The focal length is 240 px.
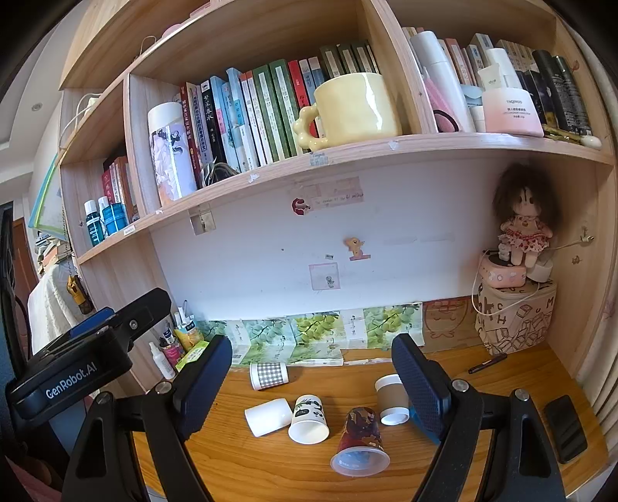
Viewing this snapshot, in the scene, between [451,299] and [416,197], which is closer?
[416,197]

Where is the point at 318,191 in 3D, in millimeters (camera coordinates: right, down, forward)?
(13, -185, 527)

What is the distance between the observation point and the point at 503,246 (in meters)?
0.411

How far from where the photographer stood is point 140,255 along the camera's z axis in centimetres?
63.0

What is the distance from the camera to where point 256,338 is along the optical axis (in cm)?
73.2

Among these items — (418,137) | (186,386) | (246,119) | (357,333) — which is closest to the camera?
(186,386)

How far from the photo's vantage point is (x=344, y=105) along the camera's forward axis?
0.207m

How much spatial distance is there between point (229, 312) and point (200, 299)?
4.54 inches

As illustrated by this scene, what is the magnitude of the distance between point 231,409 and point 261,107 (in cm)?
64.8

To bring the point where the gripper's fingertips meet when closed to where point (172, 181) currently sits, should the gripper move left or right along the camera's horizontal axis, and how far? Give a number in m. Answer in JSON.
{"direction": "left", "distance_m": 0.212}

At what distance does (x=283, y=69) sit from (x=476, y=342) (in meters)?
0.740

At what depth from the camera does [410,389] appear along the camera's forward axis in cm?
8.9

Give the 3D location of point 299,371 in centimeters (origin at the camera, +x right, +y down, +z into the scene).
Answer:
(-3.5, 26.1, 58.7)

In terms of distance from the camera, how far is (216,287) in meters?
0.694

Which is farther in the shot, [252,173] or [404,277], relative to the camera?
[404,277]

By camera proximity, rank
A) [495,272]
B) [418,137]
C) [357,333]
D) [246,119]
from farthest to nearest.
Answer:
[357,333] → [495,272] → [246,119] → [418,137]

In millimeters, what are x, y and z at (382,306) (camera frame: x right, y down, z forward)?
(182, 91, 600)

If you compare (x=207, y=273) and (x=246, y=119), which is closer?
(x=246, y=119)

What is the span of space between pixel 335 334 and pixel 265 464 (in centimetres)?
40.7

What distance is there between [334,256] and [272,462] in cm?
48.2

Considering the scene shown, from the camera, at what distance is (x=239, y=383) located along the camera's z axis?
577mm

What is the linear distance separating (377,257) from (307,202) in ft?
0.688

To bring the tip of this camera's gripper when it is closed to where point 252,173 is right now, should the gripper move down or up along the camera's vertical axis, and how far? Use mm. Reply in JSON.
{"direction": "up", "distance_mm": 143}

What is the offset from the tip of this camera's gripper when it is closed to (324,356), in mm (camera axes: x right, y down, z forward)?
(32, 195, 496)

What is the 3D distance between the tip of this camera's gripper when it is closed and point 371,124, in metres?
0.215

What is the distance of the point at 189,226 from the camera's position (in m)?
0.635

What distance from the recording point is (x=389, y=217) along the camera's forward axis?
20.26 inches
